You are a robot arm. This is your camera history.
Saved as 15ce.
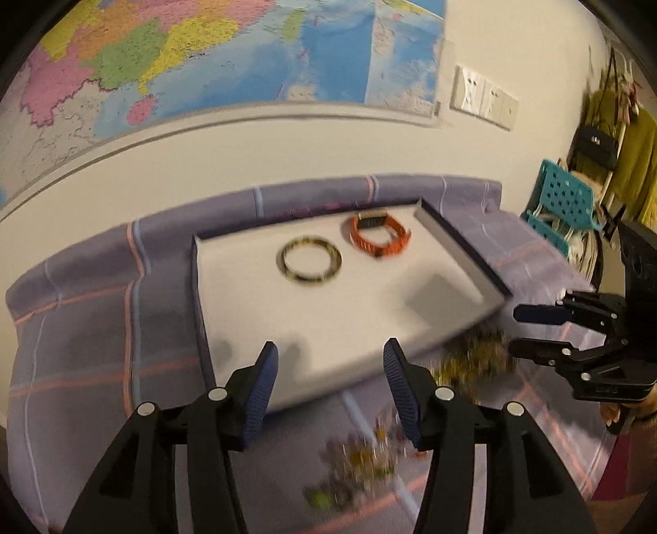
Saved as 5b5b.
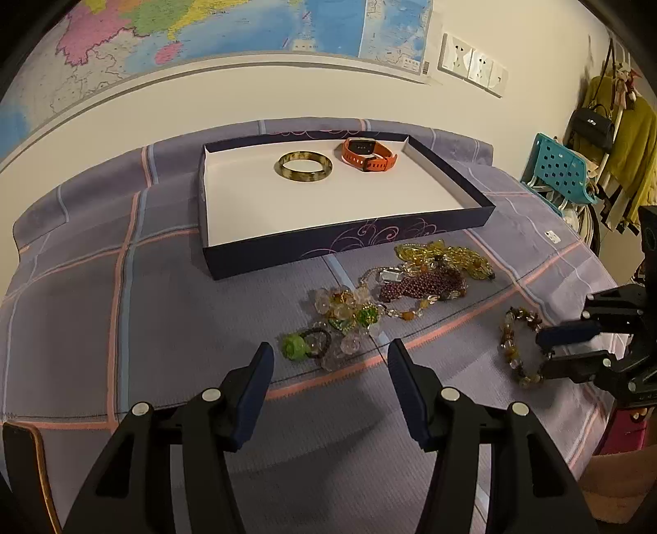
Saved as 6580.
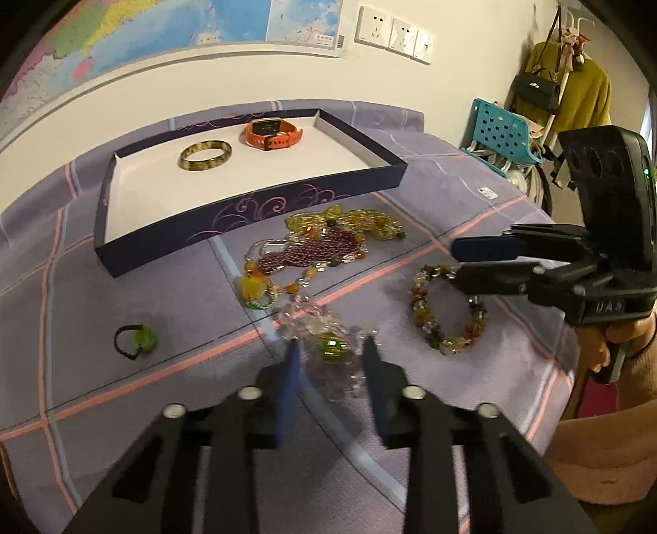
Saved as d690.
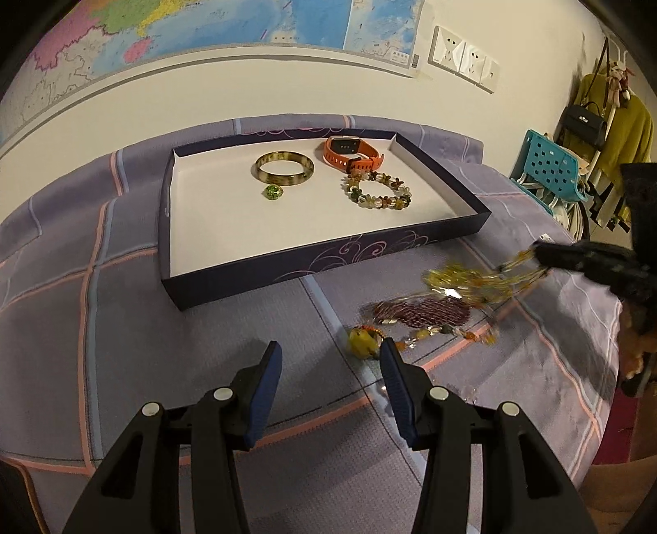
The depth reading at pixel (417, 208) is 24.5cm.
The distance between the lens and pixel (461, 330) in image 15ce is 19.6cm.
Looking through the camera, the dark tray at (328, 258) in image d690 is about 16.5cm away.
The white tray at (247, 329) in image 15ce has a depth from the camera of 20.1cm.
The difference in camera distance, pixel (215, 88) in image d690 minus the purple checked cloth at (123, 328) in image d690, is 10.5cm.
